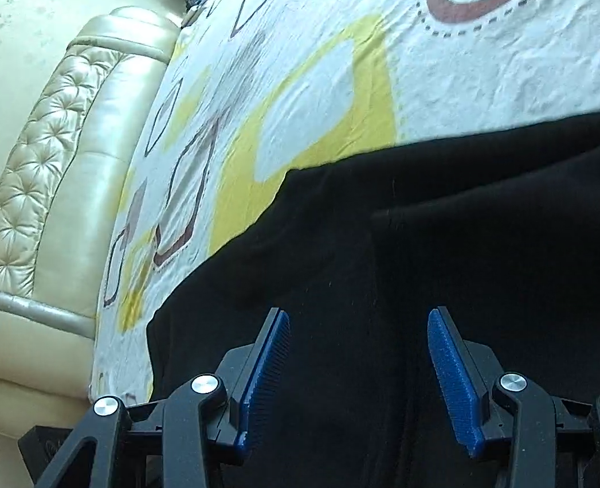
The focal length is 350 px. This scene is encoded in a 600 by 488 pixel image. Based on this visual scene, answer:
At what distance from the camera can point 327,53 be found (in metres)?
0.300

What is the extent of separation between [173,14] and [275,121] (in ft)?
7.400

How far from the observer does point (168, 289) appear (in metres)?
0.473

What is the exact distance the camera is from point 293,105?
31.5cm

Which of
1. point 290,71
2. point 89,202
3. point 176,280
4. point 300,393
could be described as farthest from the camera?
point 89,202

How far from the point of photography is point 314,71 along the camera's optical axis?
0.306m

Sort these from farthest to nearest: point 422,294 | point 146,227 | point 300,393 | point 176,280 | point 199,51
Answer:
point 199,51, point 146,227, point 176,280, point 300,393, point 422,294

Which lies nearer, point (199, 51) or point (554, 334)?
point (554, 334)

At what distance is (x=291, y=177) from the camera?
0.799 feet

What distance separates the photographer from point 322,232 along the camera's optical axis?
20.9 cm

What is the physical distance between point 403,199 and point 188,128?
60.2 cm

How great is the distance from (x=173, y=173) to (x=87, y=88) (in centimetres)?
106.7

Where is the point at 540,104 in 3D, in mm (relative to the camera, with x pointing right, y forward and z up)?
(112, 129, 67)

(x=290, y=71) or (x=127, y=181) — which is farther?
(x=127, y=181)

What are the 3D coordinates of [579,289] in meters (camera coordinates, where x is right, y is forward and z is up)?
(0.093, 0.091, -0.017)

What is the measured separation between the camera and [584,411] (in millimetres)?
57

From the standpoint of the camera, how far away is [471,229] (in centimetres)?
12.3

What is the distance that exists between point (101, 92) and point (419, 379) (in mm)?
1614

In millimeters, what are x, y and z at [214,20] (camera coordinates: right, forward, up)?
(-330, 1016, 758)

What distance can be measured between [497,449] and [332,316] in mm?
133

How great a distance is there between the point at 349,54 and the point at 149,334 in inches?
15.22

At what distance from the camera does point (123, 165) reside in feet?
3.963

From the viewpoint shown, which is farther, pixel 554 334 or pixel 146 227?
pixel 146 227
